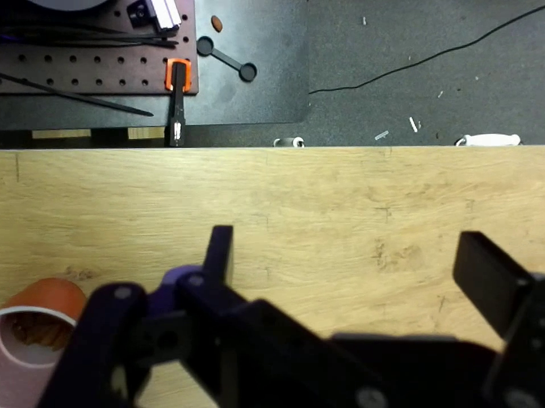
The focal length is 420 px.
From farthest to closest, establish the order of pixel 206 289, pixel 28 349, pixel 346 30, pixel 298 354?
pixel 346 30
pixel 28 349
pixel 206 289
pixel 298 354

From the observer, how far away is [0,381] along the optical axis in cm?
34.9

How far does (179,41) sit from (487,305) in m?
0.474

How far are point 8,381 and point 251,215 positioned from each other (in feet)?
0.889

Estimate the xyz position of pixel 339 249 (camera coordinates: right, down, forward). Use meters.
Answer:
(0.079, 0.053, 0.493)

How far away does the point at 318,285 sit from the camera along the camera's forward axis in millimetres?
489

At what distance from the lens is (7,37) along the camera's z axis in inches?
18.68

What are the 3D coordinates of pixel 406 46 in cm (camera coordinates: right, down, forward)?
(46.9, -55.7, 148.3)

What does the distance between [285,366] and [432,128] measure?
161.7 cm

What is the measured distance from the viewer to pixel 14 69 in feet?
1.580

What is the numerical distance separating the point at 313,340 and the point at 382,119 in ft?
4.873

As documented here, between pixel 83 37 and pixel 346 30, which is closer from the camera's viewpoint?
pixel 83 37

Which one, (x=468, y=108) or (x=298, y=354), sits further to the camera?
(x=468, y=108)

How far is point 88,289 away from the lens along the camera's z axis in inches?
16.74

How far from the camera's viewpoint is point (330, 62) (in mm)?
1400

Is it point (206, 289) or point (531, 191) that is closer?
point (206, 289)

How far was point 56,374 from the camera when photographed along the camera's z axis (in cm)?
8.0

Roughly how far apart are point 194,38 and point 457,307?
1.577ft

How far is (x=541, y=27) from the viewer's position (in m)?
1.667

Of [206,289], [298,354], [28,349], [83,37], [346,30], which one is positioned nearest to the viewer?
[298,354]

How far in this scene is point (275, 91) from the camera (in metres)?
0.559

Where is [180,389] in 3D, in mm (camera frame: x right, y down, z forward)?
(-100, 202, 449)
